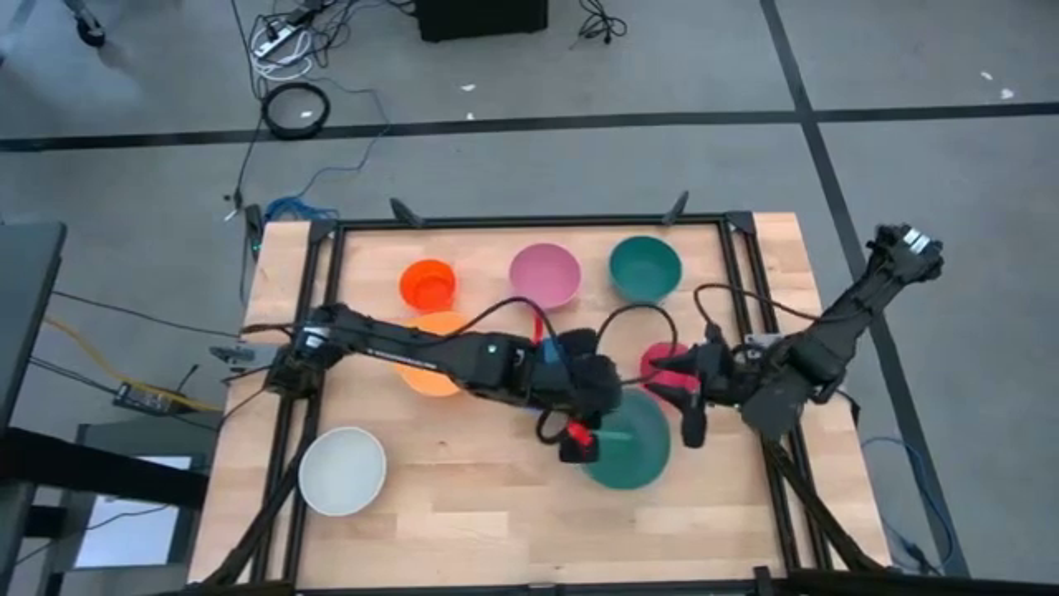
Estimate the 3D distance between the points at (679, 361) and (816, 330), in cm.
19.0
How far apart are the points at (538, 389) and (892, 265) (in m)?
0.507
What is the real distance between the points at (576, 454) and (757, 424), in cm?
23.1
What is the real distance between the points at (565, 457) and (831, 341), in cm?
38.3
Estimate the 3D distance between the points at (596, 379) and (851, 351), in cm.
34.2
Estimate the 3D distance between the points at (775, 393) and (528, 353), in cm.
30.2
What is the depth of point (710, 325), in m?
0.790
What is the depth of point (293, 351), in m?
0.687
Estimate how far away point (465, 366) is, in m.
0.621
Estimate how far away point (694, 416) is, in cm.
71.7
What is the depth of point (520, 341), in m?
0.647
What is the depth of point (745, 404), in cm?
72.4
